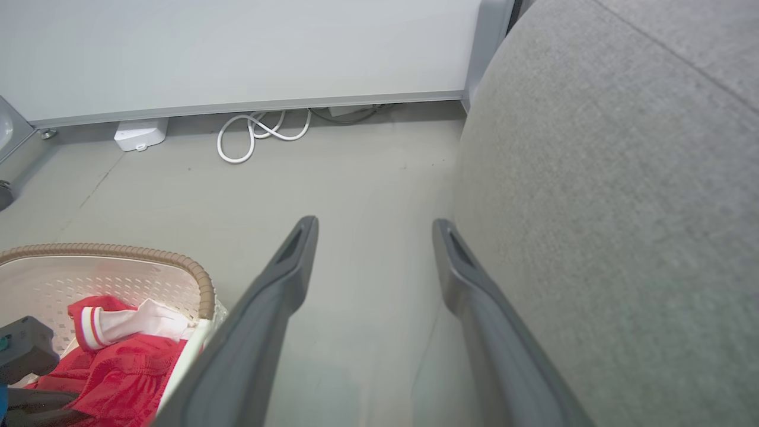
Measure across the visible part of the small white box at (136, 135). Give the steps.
Physical size ≈ 10.3 cm
Endpoints: (114, 137), (164, 133)
Apparent size = √((164 − 114)² + (137 − 133)²) = 50 px
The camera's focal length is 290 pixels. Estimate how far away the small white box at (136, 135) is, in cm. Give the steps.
Distance = focal length × physical size / apparent size = 290 × 10.3 / 50 = 59.7 cm
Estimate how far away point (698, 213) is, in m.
0.08
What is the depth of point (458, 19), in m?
0.46
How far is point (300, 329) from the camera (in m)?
0.38
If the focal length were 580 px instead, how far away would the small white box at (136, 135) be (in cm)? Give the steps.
Distance = focal length × physical size / apparent size = 580 × 10.3 / 50 = 119.5 cm
